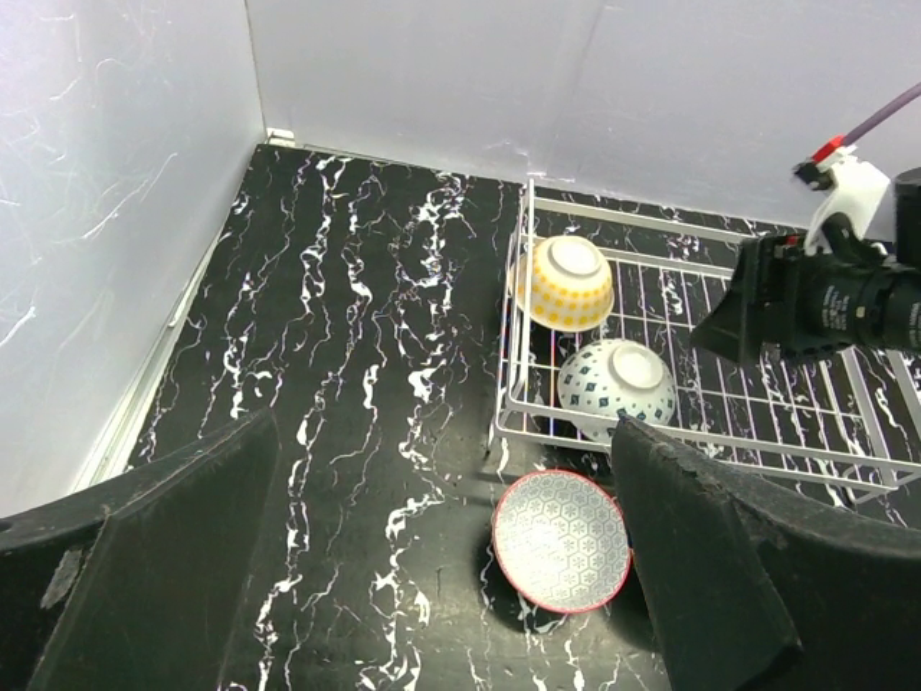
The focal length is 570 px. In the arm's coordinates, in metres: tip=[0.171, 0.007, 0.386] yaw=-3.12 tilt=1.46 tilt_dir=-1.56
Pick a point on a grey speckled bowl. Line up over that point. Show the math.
Grey speckled bowl: pixel (561, 547)
Spot straight below the gripper: (379, 625)
Gap right in the image ≈ 0.152 m
Gap up in the image ≈ 0.064 m
Image right, in the arm's axes = (cos(yaw), sin(yaw)) = (cos(-3.12), sin(-3.12)) = (-1.000, -0.022)
Image up, in the arm's axes = (-sin(yaw), cos(yaw)) = (0.022, -1.000)
Move = gap right × image right + gap up × image up = 0.152 × (-1.000, -0.022) + 0.064 × (0.022, -1.000) = (-0.151, -0.067) m
Target = tip + move = (0.171, 0.007) + (-0.151, -0.067) = (0.020, -0.060) m
Distance to move = √((-0.151)² + (-0.067)²) = 0.165 m
Already lined up (within 0.02 m)? 0.165 ≥ 0.02, so no
